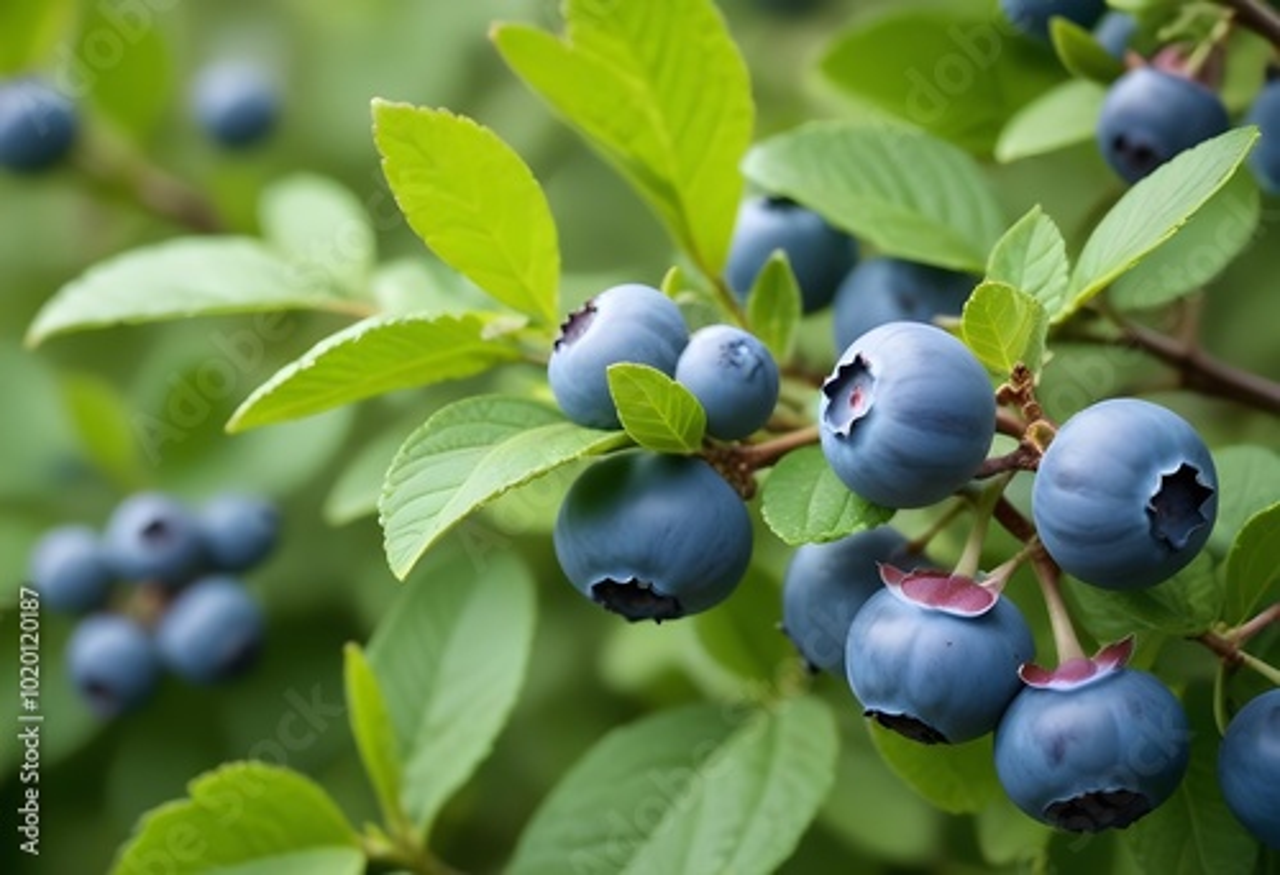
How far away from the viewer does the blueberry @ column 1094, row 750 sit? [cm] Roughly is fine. 17 centimetres.
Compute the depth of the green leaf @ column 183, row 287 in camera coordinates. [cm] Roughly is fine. 24 centimetres.
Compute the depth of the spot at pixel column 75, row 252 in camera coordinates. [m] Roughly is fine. 0.36 metres.
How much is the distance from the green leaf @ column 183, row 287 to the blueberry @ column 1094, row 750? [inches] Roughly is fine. 4 inches.
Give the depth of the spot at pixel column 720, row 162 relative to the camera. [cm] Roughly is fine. 21 centimetres.
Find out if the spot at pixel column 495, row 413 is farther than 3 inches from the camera Yes.
